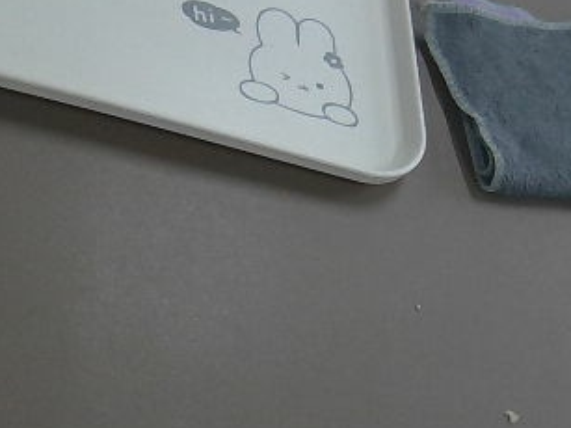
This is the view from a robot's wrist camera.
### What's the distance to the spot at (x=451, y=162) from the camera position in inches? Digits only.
16.8

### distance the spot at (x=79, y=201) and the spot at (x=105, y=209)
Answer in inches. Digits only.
0.4

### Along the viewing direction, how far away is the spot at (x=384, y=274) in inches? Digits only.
14.6

